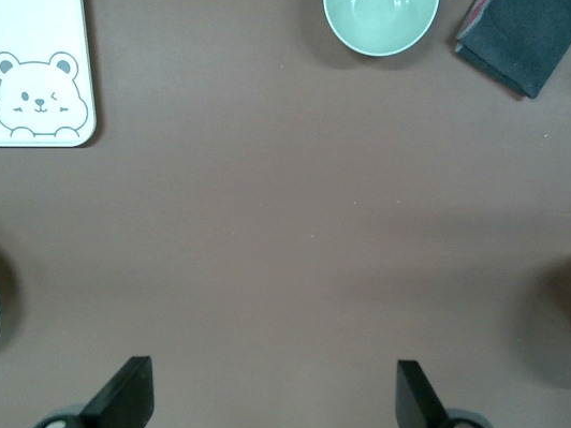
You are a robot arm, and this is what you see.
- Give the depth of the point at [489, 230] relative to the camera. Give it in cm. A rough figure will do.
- The point at [489, 230] sits about 52 centimeters away.
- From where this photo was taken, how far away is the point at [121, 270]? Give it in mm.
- 562 millimeters.
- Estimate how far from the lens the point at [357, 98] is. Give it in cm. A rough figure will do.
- The point at [357, 98] sits about 49 centimeters away.
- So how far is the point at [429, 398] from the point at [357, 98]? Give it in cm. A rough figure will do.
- Close to 42 centimeters.
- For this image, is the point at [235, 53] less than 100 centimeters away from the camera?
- yes
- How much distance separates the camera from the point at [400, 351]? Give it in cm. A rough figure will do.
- That's 56 centimeters.
